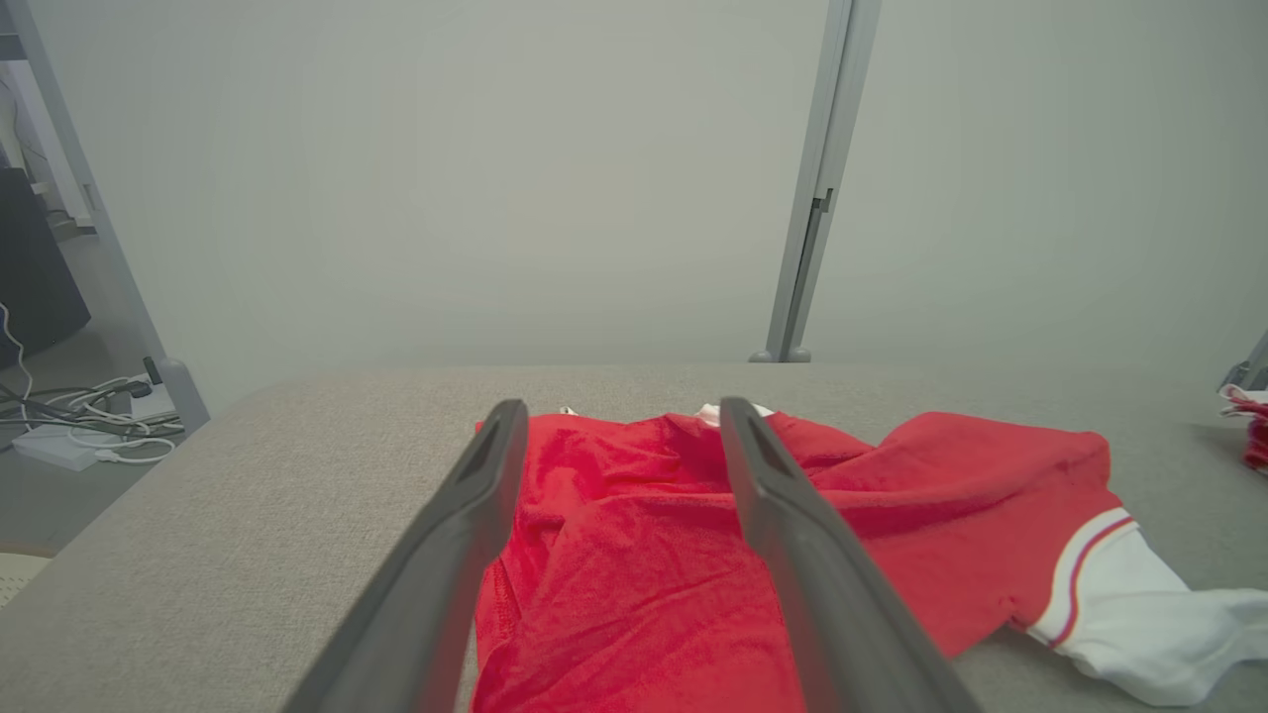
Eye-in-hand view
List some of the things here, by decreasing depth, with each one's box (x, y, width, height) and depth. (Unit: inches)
white power strip: [131, 383, 44, 36], 40.8 in
red shirt: [473, 413, 647, 300], 8.7 in

